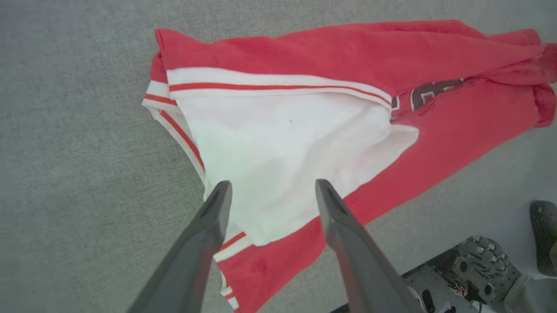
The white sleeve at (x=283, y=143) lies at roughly 0.174m from the camera.
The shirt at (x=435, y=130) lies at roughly 0.217m from the camera.
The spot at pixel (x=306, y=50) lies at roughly 0.178m from the camera.
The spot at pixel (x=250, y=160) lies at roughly 0.169m from the camera.
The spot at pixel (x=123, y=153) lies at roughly 0.162m from the camera.
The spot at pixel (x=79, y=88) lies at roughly 0.161m from the camera.
